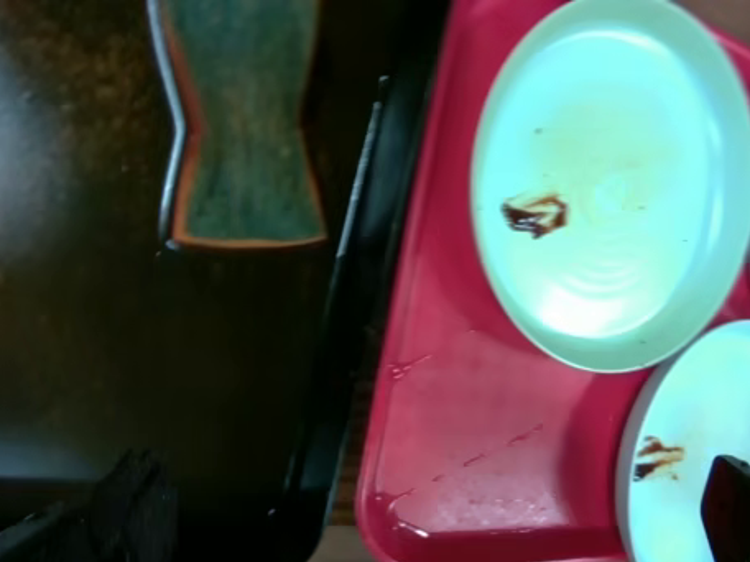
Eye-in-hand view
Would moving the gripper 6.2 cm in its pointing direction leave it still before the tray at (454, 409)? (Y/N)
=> Y
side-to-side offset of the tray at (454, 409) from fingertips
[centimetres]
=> right by 0.8 cm
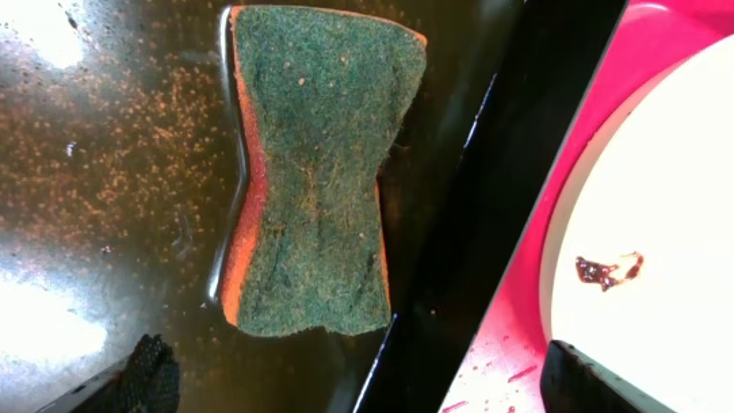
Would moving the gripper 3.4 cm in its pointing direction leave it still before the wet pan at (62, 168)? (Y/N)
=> Y
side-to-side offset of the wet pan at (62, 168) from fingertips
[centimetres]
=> left by 8.6 cm
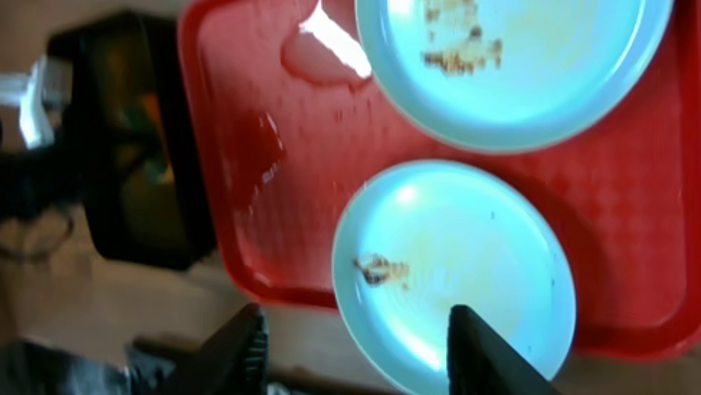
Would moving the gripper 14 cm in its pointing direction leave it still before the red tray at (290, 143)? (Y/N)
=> Y
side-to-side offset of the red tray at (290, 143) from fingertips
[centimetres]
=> left by 6.2 cm
